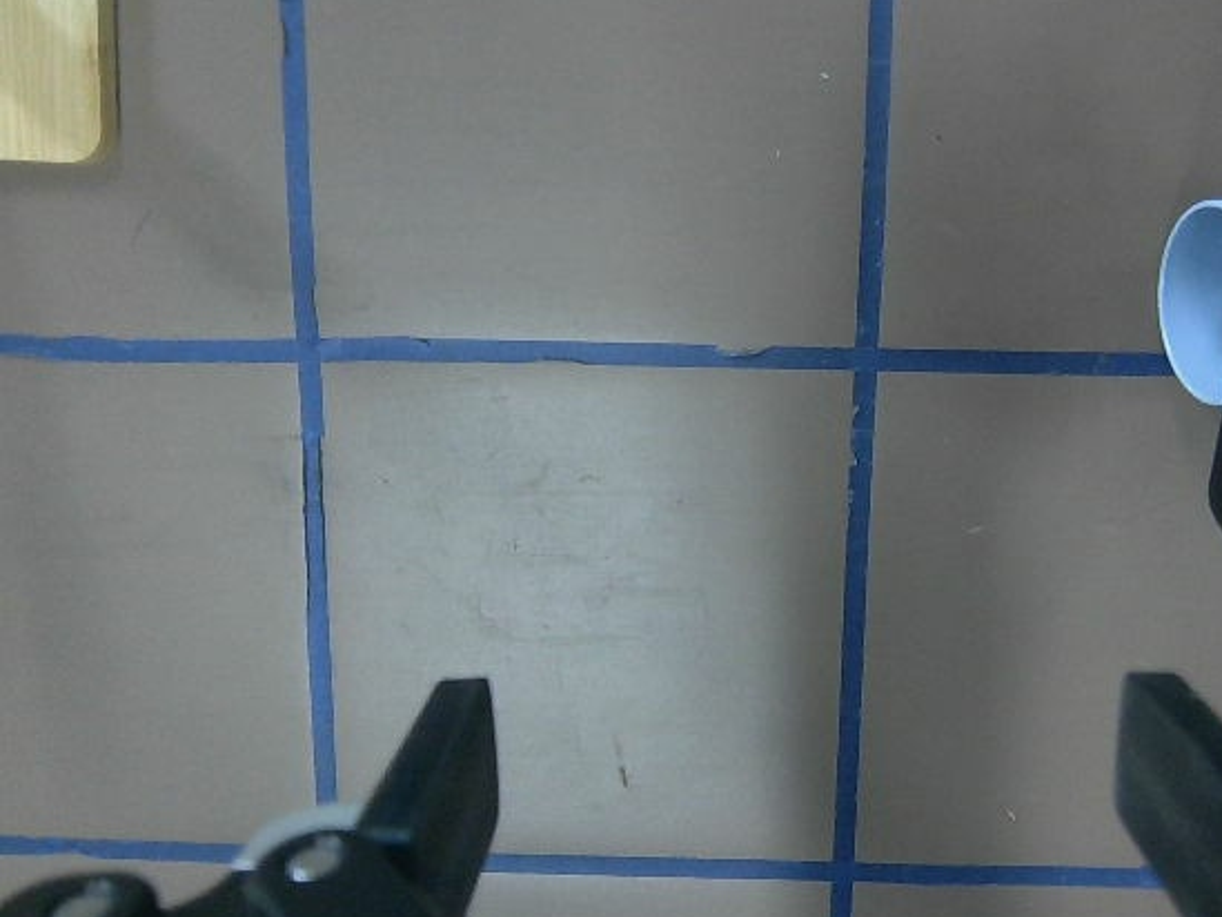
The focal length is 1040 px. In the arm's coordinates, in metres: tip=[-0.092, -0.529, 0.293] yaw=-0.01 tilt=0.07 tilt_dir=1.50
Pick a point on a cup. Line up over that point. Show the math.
Cup: pixel (1209, 254)
Going straight down, the gripper lands at: (770, 441)
Offset right in the image ≈ 0.176 m
Offset up in the image ≈ 0.077 m
Image right, in the arm's axes = (cos(yaw), sin(yaw)) = (cos(-0.01), sin(-0.01)) = (1.000, -0.010)
Image up, in the arm's axes = (-sin(yaw), cos(yaw)) = (0.010, 1.000)
Move = offset right · image right + offset up · image up = 0.176 · (1.000, -0.010) + 0.077 · (0.010, 1.000) = (0.177, 0.075) m
Goal = tip + move = (-0.092, -0.529) + (0.177, 0.075) = (0.085, -0.454) m
Length of the move = √(0.177² + 0.075²) = 0.192 m
Lined up already (within 0.02 m)? 0.192 ≥ 0.02, so no
